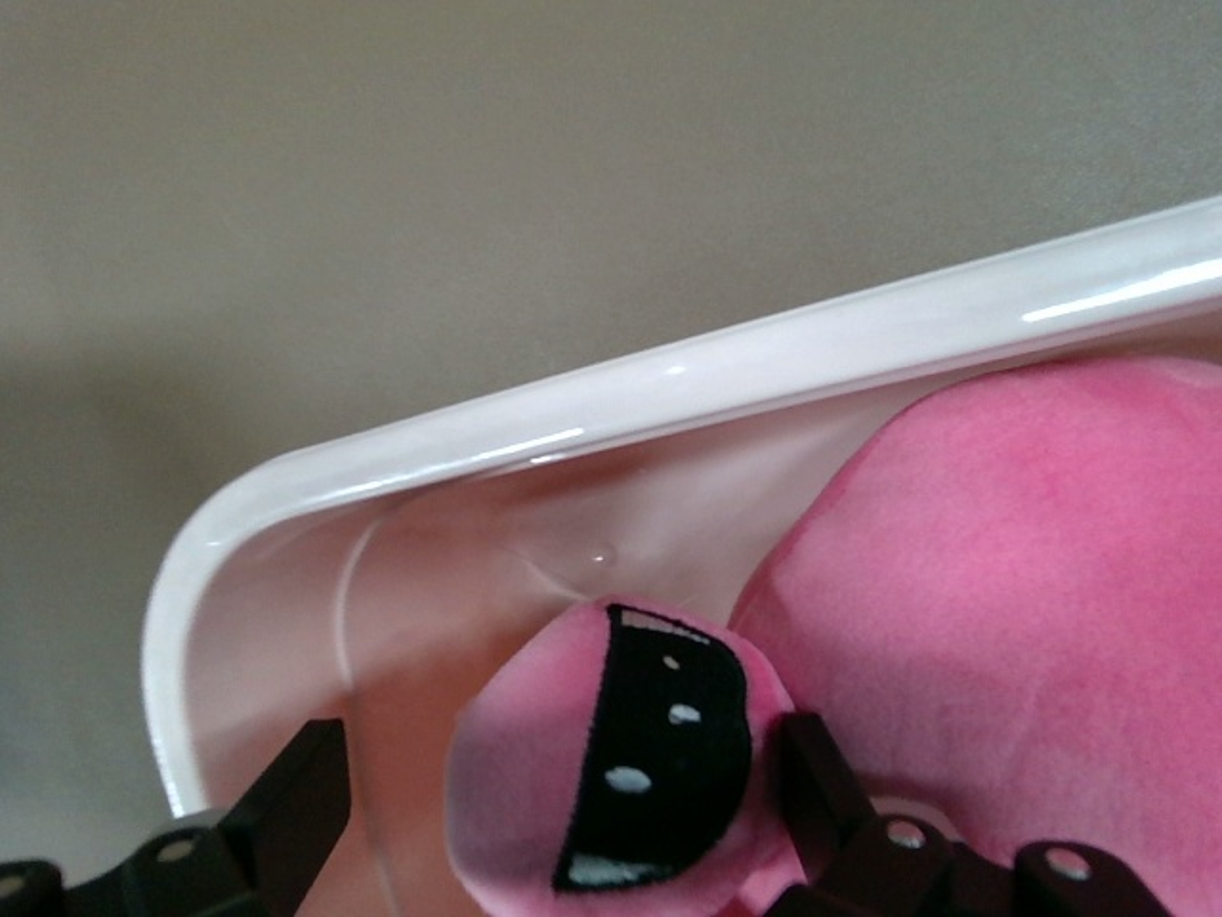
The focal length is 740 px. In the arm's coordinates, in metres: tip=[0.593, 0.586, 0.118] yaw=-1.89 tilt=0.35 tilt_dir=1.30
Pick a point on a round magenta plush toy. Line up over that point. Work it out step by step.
Round magenta plush toy: pixel (993, 631)
Going straight down, the gripper lands at: (567, 731)
Error right in the picture ~ 0.087 m
Error up in the picture ~ 0.026 m
Picture right, in the arm's axes = (cos(yaw), sin(yaw)) = (cos(-1.89), sin(-1.89)) = (-0.314, -0.949)
Picture up, in the arm's axes = (-sin(yaw), cos(yaw)) = (0.949, -0.314)
Move = error right * picture right + error up * picture up = 0.087 * (-0.314, -0.949) + 0.026 * (0.949, -0.314) = (-0.003, -0.091) m
New position = tip + move = (0.593, 0.586) + (-0.003, -0.091) = (0.590, 0.495) m
Distance to move = sqrt((-0.003)**2 + (-0.091)**2) = 0.091 m
Lined up to begin with (within 0.02 m)? 0.091 >= 0.02, so no
